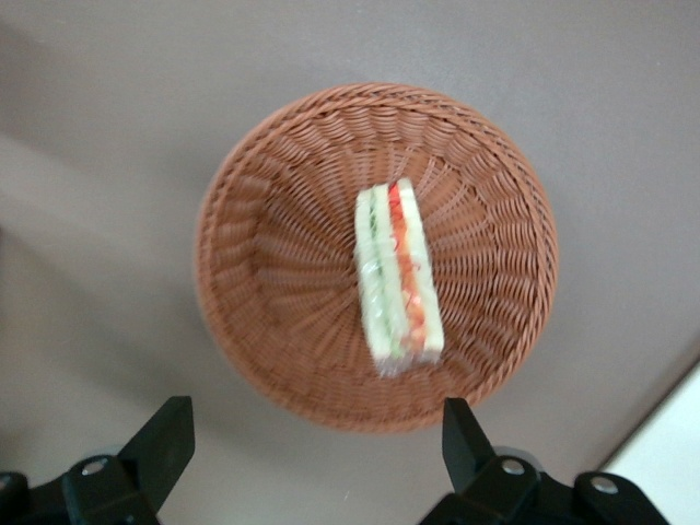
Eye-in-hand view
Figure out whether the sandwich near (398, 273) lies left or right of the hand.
right
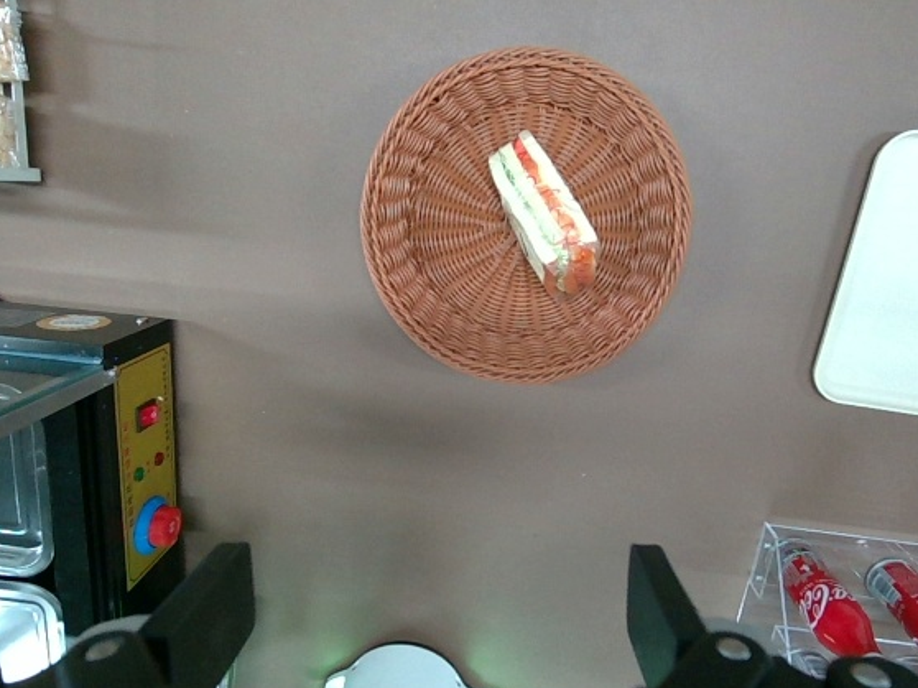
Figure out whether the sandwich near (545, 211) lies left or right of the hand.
right
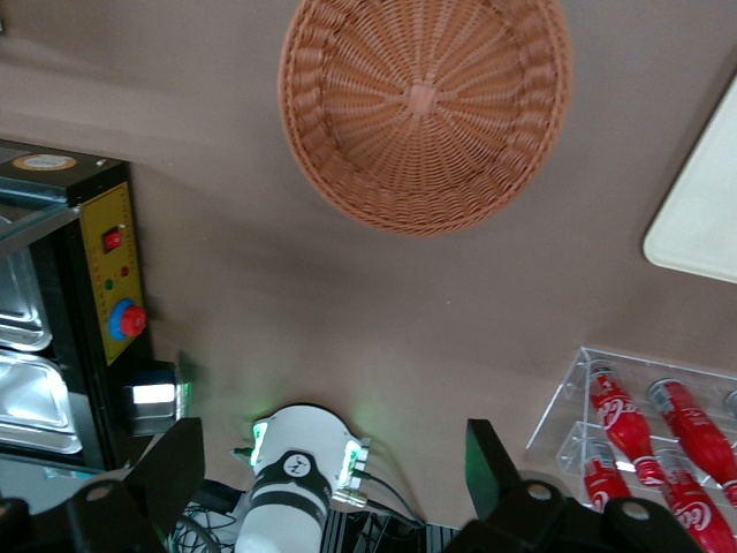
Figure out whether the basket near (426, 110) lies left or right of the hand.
right
